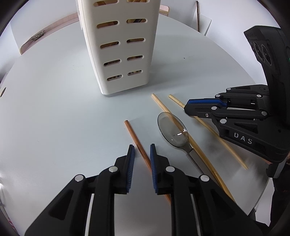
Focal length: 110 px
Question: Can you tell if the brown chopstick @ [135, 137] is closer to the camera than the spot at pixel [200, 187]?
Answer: no

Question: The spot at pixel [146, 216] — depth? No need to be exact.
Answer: Along the camera's viewing axis, the spot at pixel [146, 216] is 10 cm out.

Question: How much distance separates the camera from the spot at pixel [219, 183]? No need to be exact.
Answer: The spot at pixel [219, 183] lies at roughly 12 cm from the camera.

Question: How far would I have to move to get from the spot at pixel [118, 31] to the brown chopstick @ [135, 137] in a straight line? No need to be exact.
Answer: Measured in 3D, the distance from the spot at pixel [118, 31] to the brown chopstick @ [135, 137] is 12 cm.

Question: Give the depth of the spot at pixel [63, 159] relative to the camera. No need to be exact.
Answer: The spot at pixel [63, 159] has a depth from the camera of 11 cm.

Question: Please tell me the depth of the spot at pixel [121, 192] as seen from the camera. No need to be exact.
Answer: The distance between the lens and the spot at pixel [121, 192] is 7 cm.

